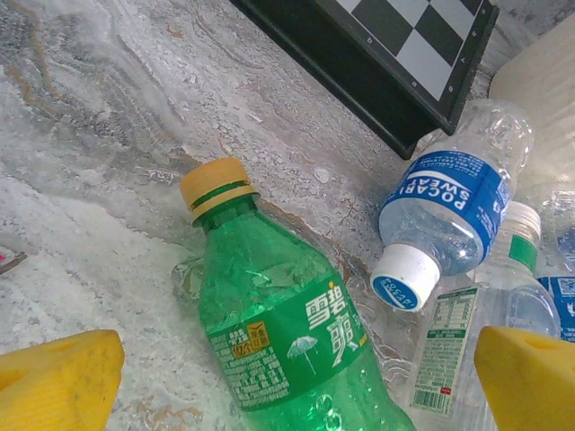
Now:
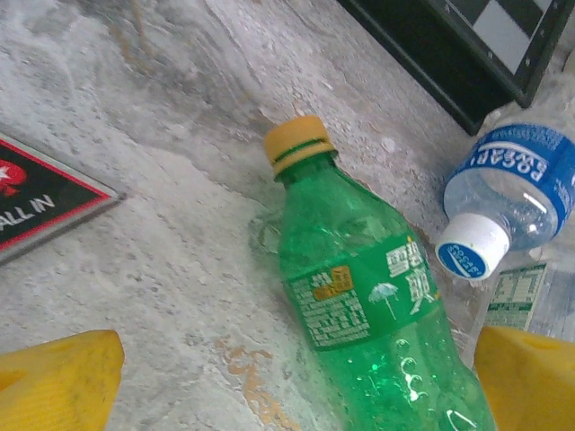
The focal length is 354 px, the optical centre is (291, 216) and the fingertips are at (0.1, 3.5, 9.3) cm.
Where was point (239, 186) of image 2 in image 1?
[161, 231]
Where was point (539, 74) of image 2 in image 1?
[462, 100]
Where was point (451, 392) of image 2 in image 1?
out of view
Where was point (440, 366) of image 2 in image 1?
[367, 417]
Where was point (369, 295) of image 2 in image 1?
[288, 350]
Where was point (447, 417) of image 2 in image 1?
out of view
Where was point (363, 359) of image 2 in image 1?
[285, 419]
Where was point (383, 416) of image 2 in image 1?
out of view
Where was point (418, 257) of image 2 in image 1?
[341, 302]
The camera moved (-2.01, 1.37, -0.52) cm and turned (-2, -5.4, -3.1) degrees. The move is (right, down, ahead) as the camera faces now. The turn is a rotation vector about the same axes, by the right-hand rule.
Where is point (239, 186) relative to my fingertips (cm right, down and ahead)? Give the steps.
Match in image 1: (161, 231)
Lens distortion: small
Corrected for the turn = (161, 231) rotated by (2, 5.4, 3.1) degrees = (197, 212)
Parallax in x = 197 - 239 = -42 px
Pixels from centre = 197 - 291 = -94 px
Depth = (focal length * move right - pixels from centre * move ahead) / parallax = (354 * (-2.01) - (-94) * (-0.52)) / (-42) = (-711.54 - 48.88) / (-42) = -760.42 / (-42) = 18.1 cm
Right of the camera = (x - centre x) * depth / focal length = (239 - 291) * 18.1 / 354 = -2.7 cm
Down from the camera = (y - centre y) * depth / focal length = (186 - 216) * 18.1 / 354 = -1.5 cm
From the fingertips = (right, down, depth) - fingertips = (-2.7, -1.5, 18.1) - (0.1, 3.5, 9.3) = (-2.8, -5.0, 8.8) cm
Would closing now pinch that exact spot? no
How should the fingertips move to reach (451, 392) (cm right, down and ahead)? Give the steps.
Match in image 1: out of view, so can't triangulate
Depth by eye ~ 13.3 cm
Right of the camera = (x - centre x) * depth / focal length = (451 - 291) * 13.3 / 354 = 6.0 cm
Down from the camera = (y - centre y) * depth / focal length = (392 - 216) * 13.3 / 354 = 6.6 cm
From the fingertips = (right, down, depth) - fingertips = (6.0, 6.6, 13.3) - (0.1, 3.5, 9.3) = (5.9, 3.1, 4.0) cm
Would closing now pinch that exact spot? no
